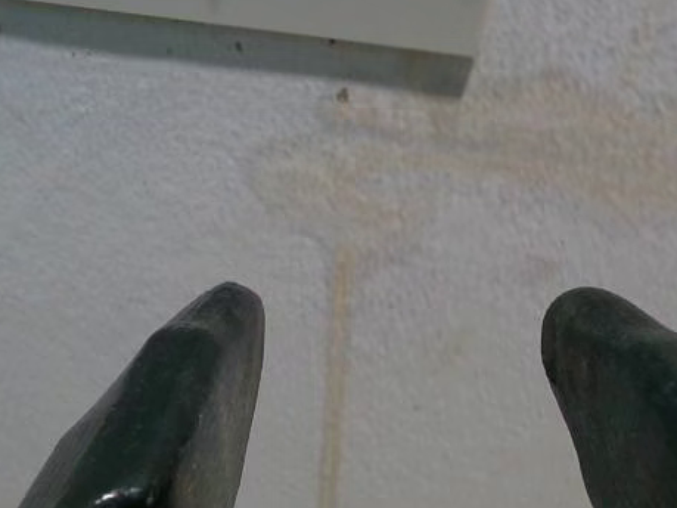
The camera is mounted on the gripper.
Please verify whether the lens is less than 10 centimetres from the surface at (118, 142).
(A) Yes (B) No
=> B
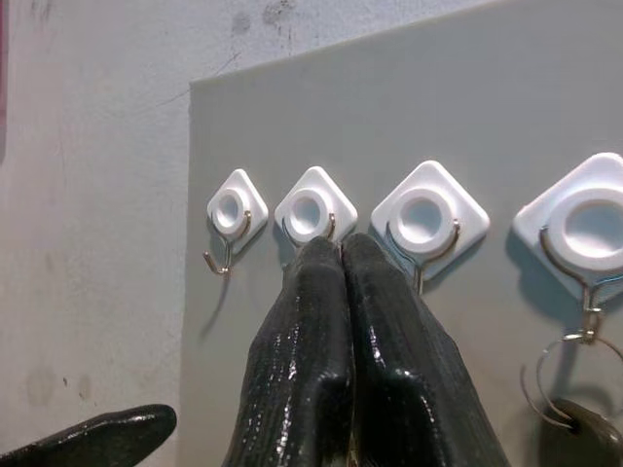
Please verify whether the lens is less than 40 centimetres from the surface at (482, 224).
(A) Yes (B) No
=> A
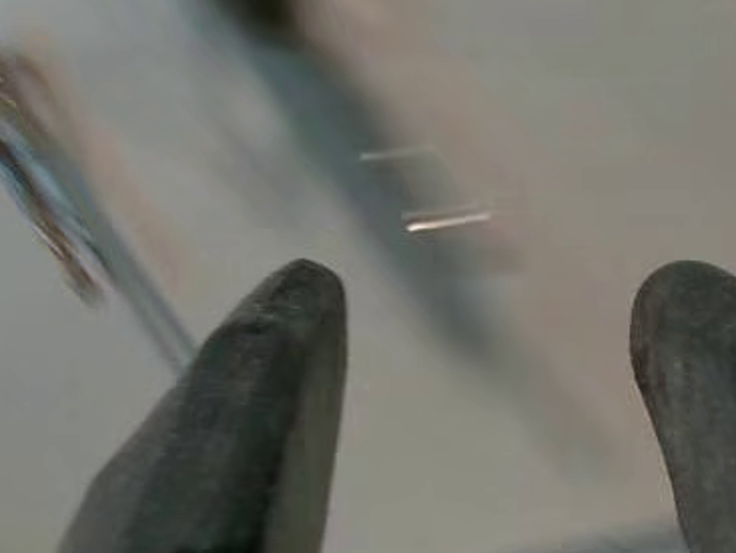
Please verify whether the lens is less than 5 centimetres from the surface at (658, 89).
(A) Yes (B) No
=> B
